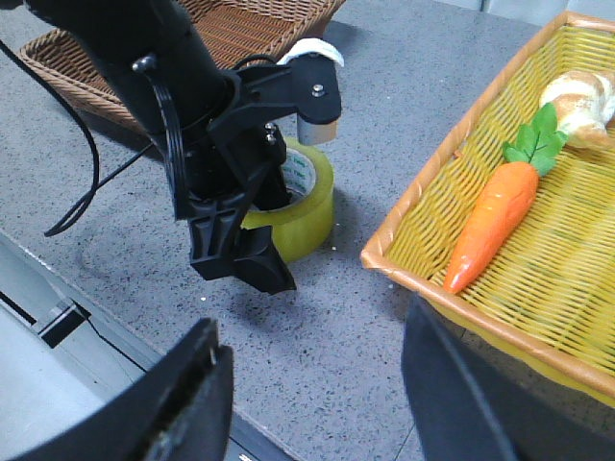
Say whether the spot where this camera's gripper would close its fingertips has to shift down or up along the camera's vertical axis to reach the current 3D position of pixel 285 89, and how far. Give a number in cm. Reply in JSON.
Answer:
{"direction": "up", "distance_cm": 10.4}

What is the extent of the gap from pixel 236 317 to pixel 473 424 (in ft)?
0.974

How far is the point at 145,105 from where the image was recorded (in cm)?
25.2

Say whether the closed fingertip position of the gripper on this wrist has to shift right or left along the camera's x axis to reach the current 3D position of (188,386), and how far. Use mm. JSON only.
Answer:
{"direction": "left", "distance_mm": 24}

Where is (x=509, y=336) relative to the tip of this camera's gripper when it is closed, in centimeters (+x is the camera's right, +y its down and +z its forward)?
(11.0, 3.3, 14.7)

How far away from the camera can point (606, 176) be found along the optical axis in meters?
0.429

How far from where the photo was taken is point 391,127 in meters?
0.505

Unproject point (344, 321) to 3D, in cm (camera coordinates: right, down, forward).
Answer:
(3.0, 7.5, 35.0)

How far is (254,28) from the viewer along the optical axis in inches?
25.30

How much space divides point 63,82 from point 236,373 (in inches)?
13.16

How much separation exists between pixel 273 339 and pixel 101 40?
220 mm

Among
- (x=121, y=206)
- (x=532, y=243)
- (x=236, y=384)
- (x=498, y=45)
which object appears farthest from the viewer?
(x=498, y=45)

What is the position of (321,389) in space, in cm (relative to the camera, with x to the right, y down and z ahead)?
(1.1, 11.3, 31.6)

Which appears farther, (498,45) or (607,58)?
(498,45)

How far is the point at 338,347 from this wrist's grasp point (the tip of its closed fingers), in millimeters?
228

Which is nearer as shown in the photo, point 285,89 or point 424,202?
point 285,89

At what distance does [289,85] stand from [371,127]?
0.838ft

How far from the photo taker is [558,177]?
429 mm

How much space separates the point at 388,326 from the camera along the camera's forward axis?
0.345 metres

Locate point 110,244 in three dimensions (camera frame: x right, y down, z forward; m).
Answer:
(-0.167, 0.022, 0.409)

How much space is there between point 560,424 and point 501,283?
310 mm

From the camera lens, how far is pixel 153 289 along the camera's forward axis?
375mm

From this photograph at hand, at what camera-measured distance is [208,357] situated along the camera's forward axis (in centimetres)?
9.6

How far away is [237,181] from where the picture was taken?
28.9cm

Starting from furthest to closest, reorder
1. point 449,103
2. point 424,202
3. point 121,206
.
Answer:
point 449,103 > point 121,206 > point 424,202

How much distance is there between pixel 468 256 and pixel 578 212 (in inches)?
5.10

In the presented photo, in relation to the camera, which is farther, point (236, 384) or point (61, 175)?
point (61, 175)
